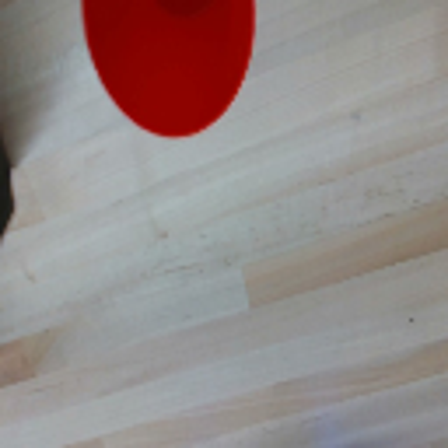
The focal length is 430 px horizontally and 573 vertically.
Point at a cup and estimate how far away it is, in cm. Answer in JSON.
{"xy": [169, 61], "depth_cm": 22.4}
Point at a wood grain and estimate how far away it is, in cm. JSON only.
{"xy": [246, 299], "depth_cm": 35.7}
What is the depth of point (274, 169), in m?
0.31
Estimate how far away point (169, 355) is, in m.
0.38
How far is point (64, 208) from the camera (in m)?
0.32
